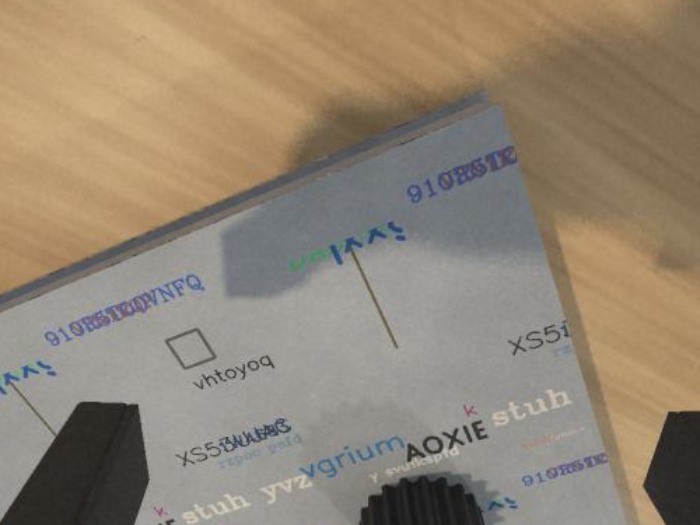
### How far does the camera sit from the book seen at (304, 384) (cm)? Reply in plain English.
The depth of the book seen at (304, 384) is 14.9 centimeters.

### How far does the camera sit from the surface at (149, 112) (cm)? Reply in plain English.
The depth of the surface at (149, 112) is 13.1 centimeters.

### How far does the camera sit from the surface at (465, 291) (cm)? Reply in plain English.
The depth of the surface at (465, 291) is 13.9 centimeters.

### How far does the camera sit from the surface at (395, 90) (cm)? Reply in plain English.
The depth of the surface at (395, 90) is 13.1 centimeters.

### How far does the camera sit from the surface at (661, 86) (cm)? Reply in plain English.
The depth of the surface at (661, 86) is 13.3 centimeters.

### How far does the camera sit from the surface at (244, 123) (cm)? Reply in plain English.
The depth of the surface at (244, 123) is 13.3 centimeters.

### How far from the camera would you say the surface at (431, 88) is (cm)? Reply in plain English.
The camera sees the surface at (431, 88) at a depth of 13.1 centimeters.

